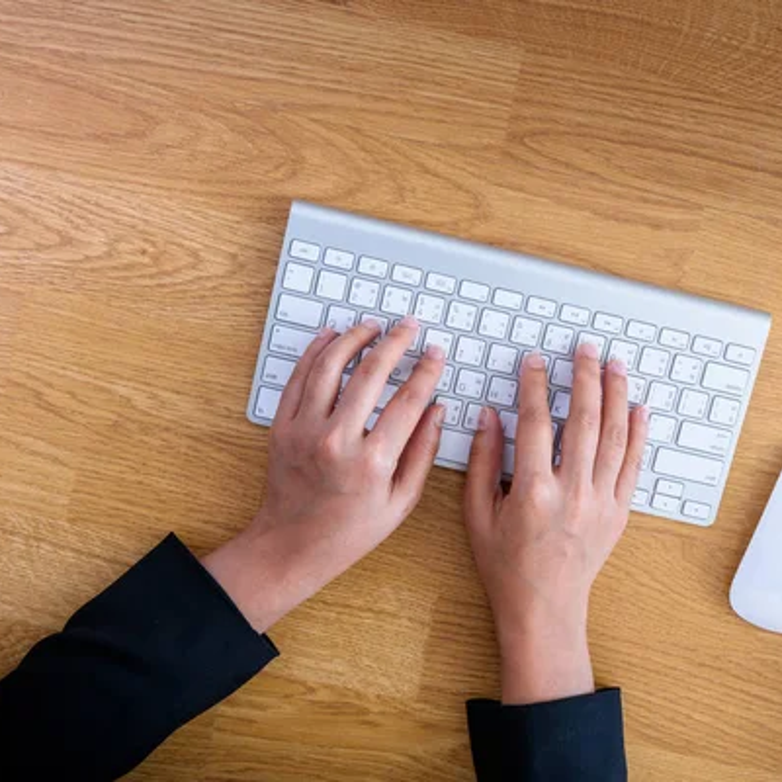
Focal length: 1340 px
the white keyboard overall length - 10.9 inches
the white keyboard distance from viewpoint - 30.0 inches
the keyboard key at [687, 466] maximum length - 1.5 inches
